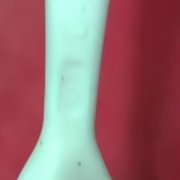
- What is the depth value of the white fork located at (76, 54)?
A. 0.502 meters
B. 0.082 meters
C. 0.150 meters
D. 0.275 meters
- B.
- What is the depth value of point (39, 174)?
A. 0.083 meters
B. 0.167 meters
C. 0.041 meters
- A.
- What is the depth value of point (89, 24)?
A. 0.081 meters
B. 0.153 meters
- A.
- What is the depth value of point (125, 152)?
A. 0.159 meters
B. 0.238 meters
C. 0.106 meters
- A.
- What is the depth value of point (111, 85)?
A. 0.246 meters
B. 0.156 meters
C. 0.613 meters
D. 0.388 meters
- B.
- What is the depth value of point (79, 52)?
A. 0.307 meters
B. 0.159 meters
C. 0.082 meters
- C.
